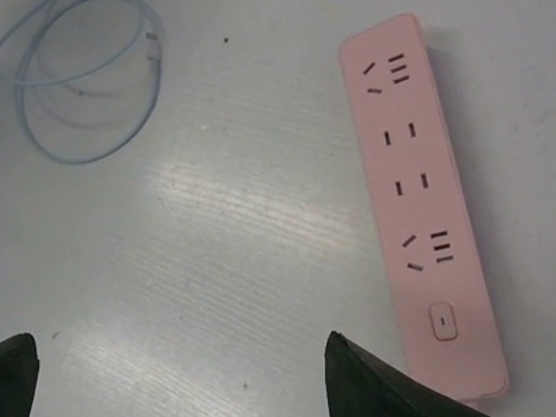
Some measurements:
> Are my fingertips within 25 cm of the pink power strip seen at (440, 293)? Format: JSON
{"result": true}
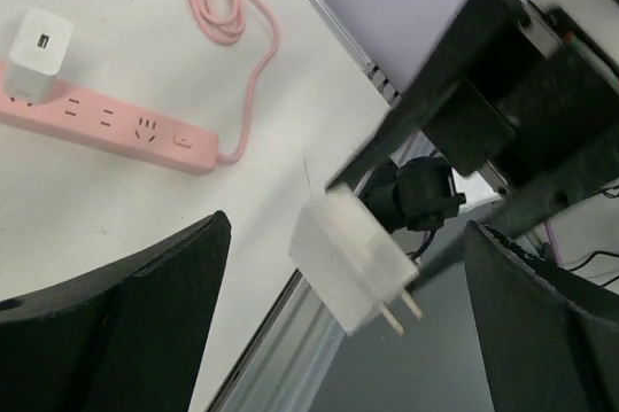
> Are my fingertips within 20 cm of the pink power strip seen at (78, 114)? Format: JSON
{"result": false}
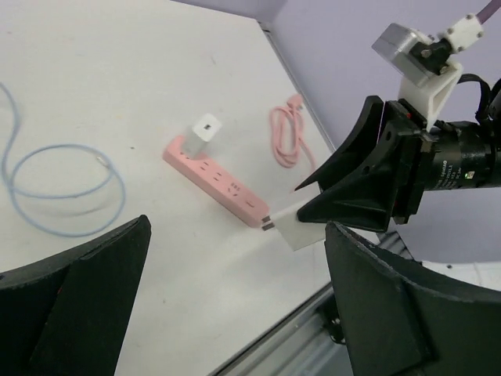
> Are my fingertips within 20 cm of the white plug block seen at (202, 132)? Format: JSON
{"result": false}
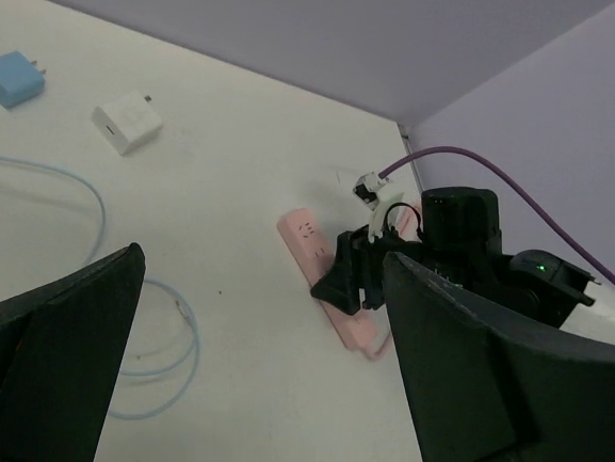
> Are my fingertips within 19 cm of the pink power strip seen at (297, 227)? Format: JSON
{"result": false}
